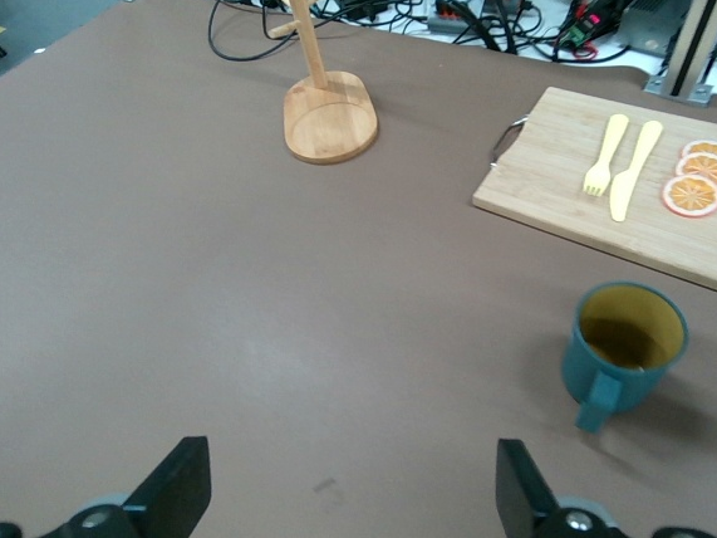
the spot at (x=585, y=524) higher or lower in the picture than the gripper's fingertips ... lower
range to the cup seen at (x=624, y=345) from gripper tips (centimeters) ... 37
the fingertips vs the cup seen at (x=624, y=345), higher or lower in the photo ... lower
